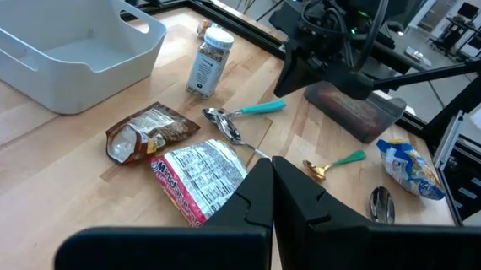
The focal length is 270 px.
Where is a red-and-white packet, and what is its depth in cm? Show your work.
Pixel: (200, 171)
Edges: (170, 197), (231, 148)
Apparent span = sqrt((231 - 170)**2 + (197 - 148)**2) = 78 px
True span ~ 8.1 cm
Depth = focal length * true span / apparent span = 270 * 8.1 / 78 = 28.0 cm
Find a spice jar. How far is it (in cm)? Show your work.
Pixel: (213, 51)
Edges: (196, 94), (222, 29)
Apparent span = sqrt((222 - 196)**2 + (94 - 29)**2) = 70 px
True span ~ 11.3 cm
Depth = focal length * true span / apparent span = 270 * 11.3 / 70 = 43.6 cm
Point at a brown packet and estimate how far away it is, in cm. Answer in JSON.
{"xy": [154, 127], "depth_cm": 34.9}
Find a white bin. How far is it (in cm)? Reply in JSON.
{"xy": [68, 54], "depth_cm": 40.9}
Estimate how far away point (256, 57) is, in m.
0.672
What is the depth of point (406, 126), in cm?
70.0
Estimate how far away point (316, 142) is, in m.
0.496
